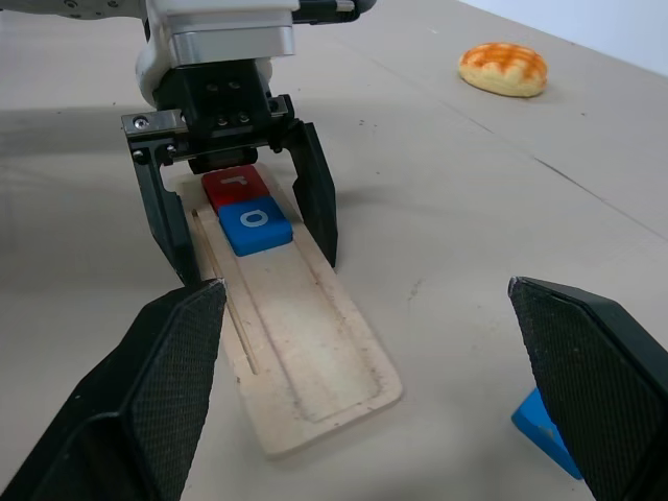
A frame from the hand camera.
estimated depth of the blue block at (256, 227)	8 inches
